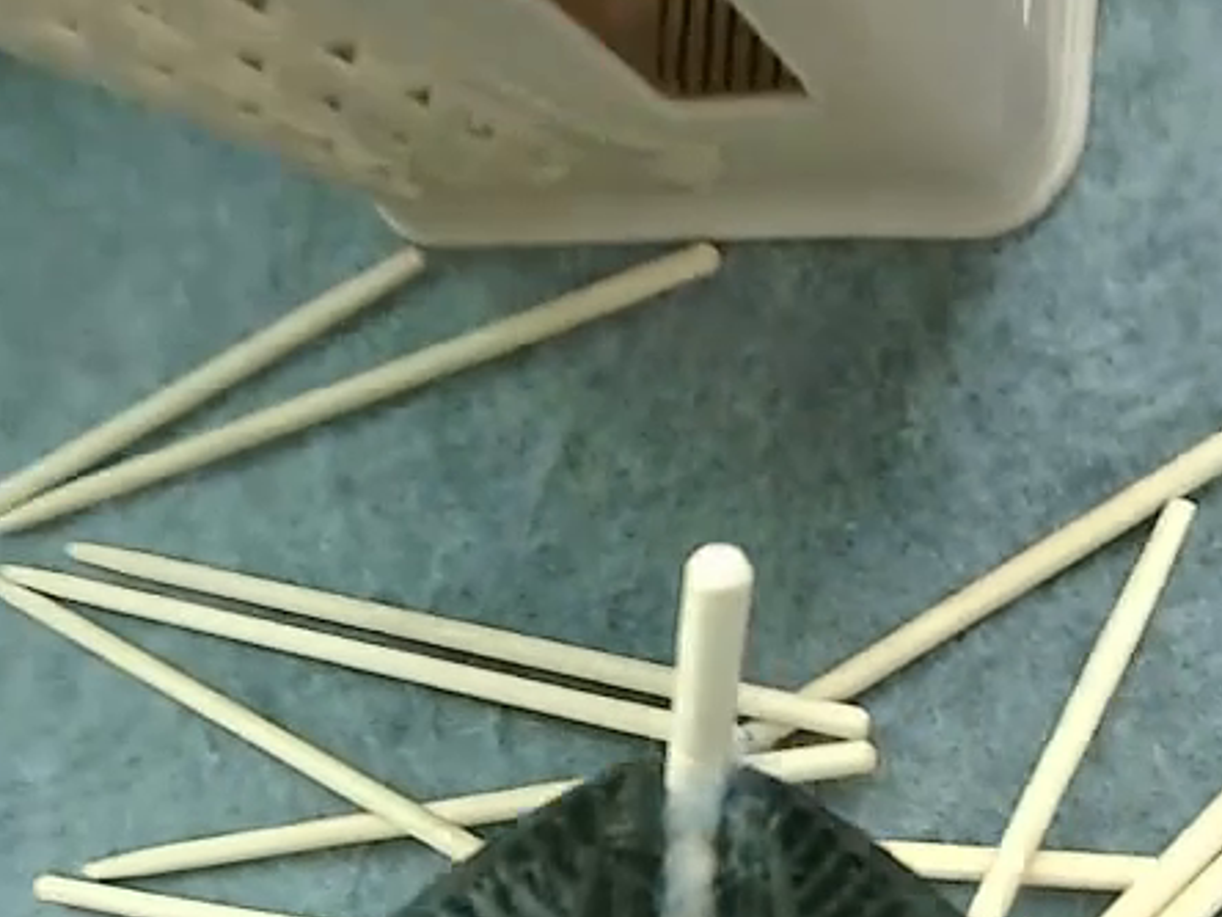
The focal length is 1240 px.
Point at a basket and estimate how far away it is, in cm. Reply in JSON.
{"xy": [917, 70], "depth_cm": 15.8}
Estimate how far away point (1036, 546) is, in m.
0.208
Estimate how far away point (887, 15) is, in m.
0.143
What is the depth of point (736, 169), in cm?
20.0
